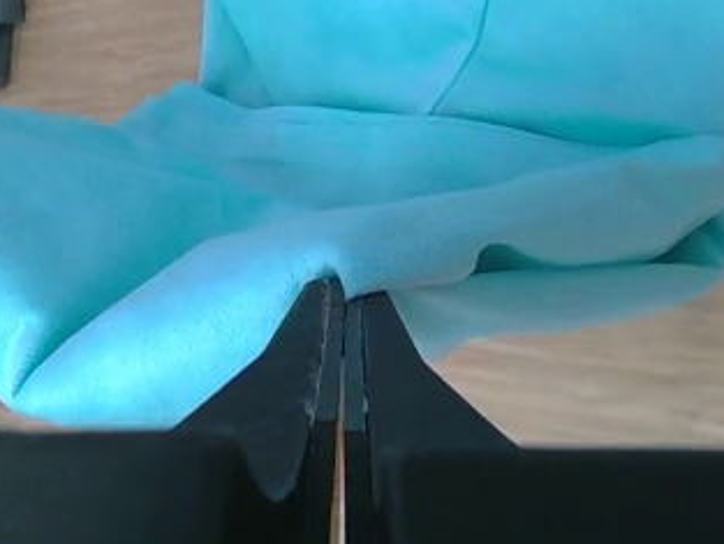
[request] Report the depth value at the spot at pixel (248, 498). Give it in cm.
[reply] 4.3 centimeters
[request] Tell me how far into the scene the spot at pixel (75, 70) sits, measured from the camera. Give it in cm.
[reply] 44.7 centimeters
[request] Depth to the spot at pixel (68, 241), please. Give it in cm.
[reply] 21.7 centimeters
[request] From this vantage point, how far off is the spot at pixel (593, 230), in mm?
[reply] 213 millimeters
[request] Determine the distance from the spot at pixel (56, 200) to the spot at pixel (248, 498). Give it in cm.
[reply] 19.9 centimeters
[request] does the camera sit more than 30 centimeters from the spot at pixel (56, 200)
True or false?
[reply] false
